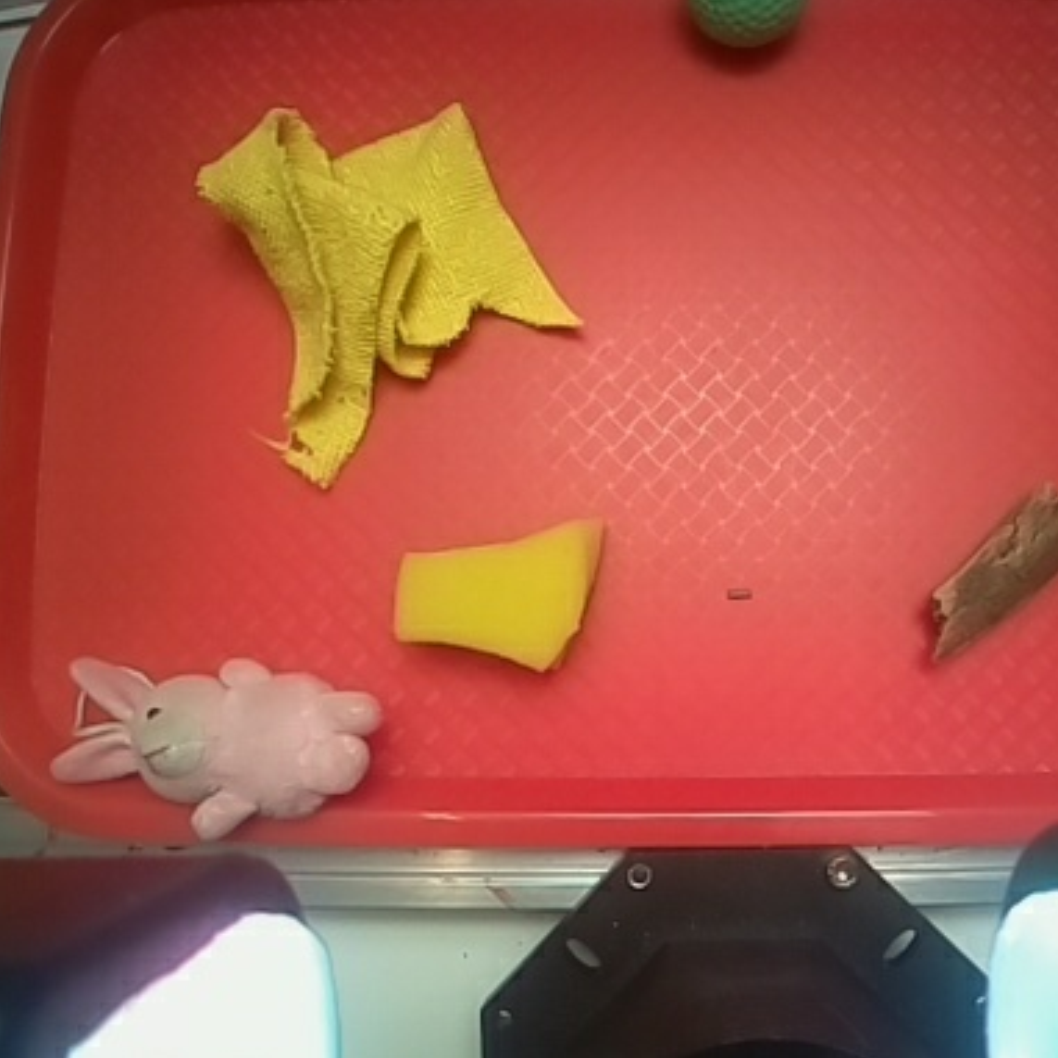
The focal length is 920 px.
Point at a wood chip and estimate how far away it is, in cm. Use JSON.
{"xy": [1012, 567], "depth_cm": 27.3}
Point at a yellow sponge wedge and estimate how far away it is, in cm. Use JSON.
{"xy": [504, 595], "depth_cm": 27.2}
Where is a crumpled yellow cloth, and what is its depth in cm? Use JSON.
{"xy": [376, 267], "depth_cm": 27.2}
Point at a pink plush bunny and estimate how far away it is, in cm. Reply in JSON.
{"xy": [220, 734], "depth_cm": 25.7}
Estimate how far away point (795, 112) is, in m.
0.295
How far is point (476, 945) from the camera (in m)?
0.282
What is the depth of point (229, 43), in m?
0.298
